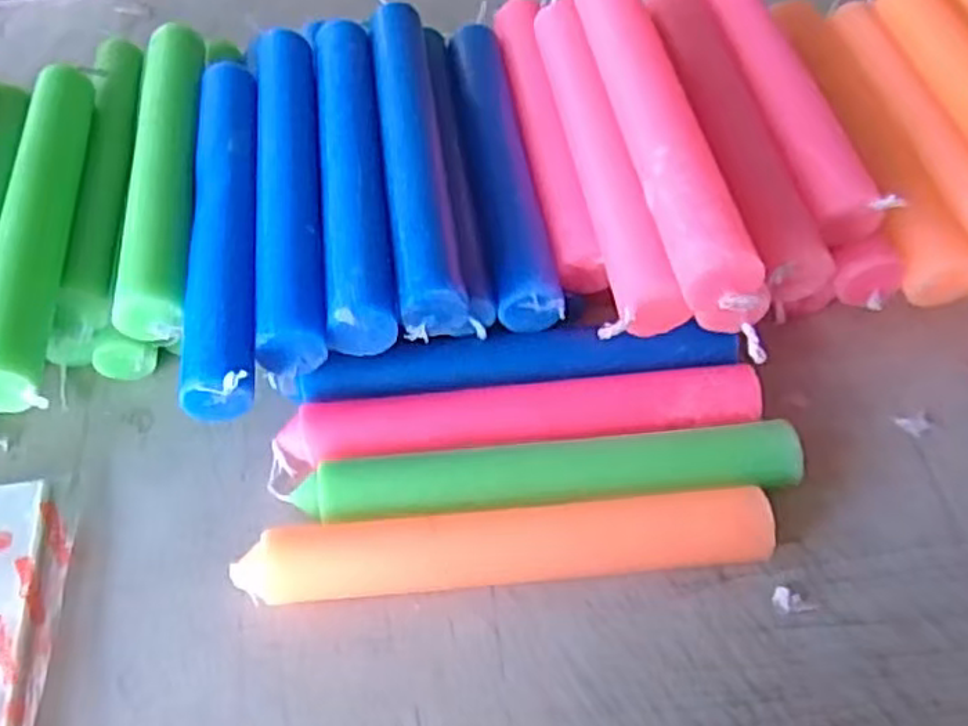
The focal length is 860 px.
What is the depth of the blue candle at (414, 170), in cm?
39.9
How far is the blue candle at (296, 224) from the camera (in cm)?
39.7
